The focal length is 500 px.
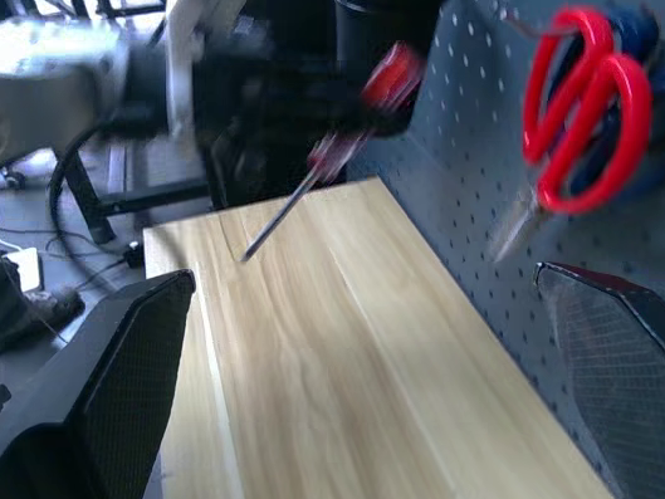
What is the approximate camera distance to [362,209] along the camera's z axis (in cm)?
56.8

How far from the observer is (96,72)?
0.763ft

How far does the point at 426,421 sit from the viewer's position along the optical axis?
1.218 ft

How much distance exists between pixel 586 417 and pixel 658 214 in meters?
0.198

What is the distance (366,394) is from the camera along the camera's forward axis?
389mm

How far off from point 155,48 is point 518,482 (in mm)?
347

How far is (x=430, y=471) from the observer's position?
344mm

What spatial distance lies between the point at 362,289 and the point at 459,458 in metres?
0.174

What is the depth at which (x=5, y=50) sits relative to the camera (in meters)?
0.218

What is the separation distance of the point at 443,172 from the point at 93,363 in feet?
1.365

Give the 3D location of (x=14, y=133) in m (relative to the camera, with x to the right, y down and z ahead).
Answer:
(-0.146, -0.053, 0.221)

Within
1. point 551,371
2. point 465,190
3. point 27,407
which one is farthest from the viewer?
point 465,190

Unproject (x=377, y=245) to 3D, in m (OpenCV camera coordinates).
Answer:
(0.047, -0.004, 0.519)

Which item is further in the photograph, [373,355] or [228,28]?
[373,355]

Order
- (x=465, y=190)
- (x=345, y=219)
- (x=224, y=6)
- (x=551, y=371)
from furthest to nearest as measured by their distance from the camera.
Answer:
1. (x=345, y=219)
2. (x=465, y=190)
3. (x=551, y=371)
4. (x=224, y=6)

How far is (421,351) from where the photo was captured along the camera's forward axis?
0.418 meters

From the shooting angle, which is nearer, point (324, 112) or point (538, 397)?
point (324, 112)

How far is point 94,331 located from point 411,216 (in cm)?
49.1

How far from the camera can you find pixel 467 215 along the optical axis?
0.428 metres

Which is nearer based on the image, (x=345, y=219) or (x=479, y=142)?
(x=479, y=142)

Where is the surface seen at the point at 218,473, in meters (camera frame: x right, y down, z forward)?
(-0.080, 0.157, 0.345)

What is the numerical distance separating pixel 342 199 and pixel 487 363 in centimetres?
25.8

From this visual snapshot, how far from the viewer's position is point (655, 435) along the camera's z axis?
0.228 feet
